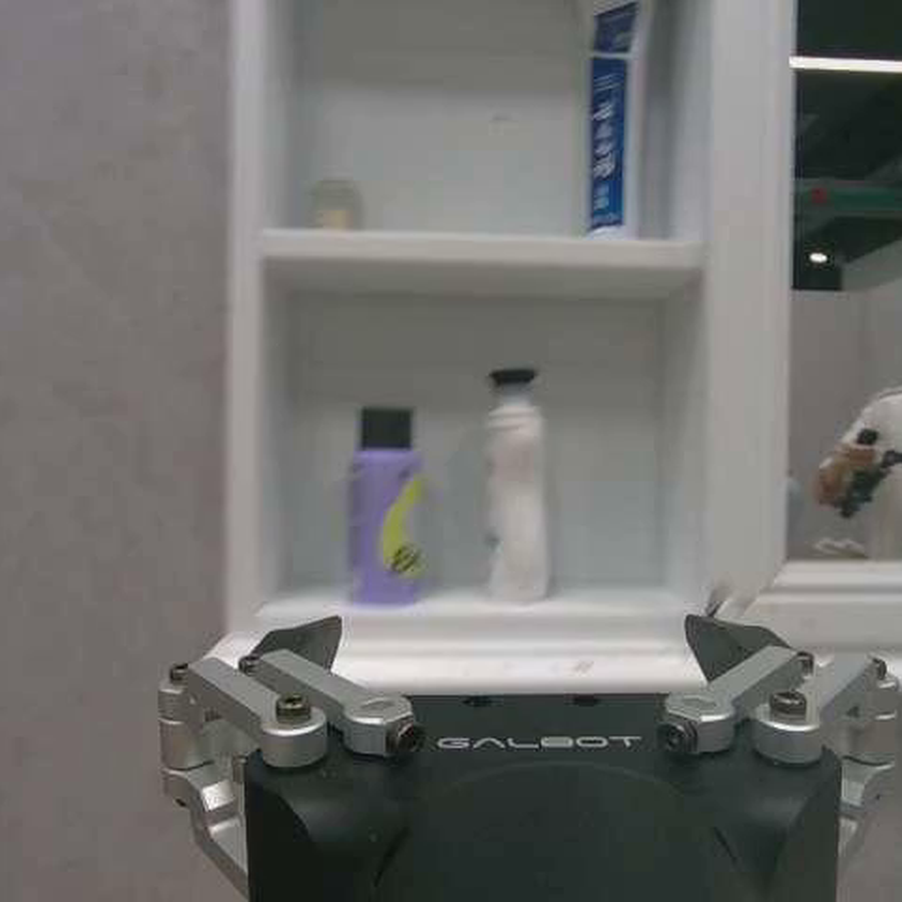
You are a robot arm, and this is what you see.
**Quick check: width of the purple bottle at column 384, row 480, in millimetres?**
Probably around 42 mm.

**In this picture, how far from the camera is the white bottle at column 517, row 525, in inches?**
Looks like 19 in.

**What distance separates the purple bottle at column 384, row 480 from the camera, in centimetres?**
46 cm.

